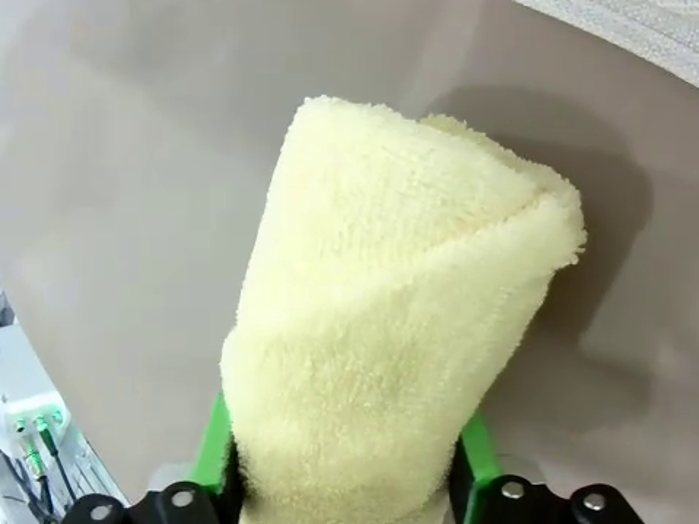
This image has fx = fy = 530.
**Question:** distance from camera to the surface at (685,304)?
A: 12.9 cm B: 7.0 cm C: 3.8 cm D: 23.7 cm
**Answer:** A

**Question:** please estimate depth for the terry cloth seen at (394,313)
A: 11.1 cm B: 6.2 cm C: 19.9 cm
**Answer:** A

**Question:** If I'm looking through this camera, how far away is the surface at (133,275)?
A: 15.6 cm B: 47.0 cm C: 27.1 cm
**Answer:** C

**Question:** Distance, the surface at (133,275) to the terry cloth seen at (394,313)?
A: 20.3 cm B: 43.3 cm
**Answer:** A

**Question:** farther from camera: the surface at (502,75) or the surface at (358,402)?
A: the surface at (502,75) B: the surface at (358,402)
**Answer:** A

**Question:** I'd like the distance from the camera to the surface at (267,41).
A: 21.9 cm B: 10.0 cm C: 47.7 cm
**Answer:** A

